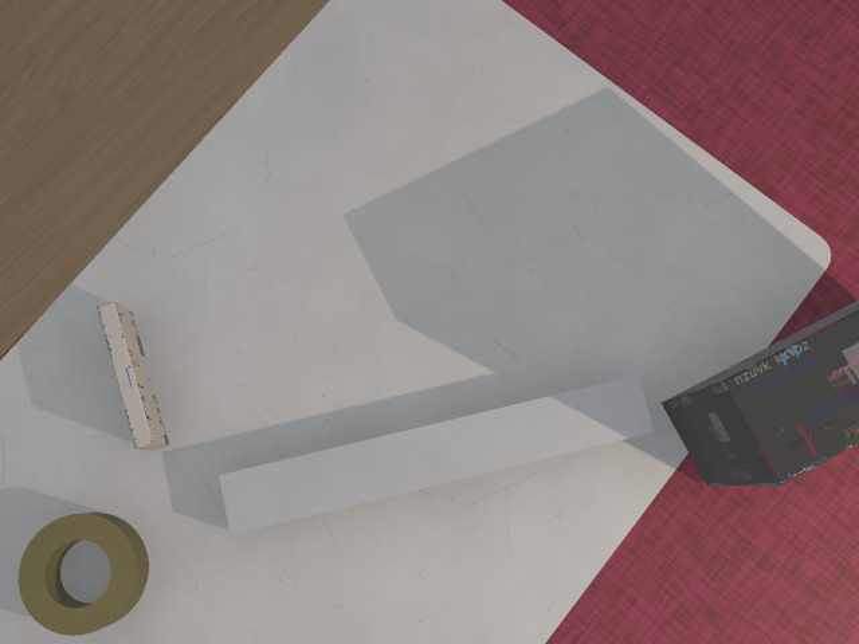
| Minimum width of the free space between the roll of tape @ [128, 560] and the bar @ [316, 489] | 4.6 cm |
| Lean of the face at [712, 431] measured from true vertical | 0 degrees |
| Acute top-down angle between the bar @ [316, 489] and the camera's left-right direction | 13 degrees |
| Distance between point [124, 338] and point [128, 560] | 10.8 cm |
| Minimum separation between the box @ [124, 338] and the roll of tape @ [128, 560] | 3.7 cm |
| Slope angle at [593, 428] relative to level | 0 degrees |
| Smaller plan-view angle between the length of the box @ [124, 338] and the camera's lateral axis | 71 degrees |
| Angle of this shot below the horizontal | 79 degrees |
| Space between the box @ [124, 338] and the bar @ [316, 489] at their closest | 3.3 cm |
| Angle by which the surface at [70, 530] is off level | 0 degrees |
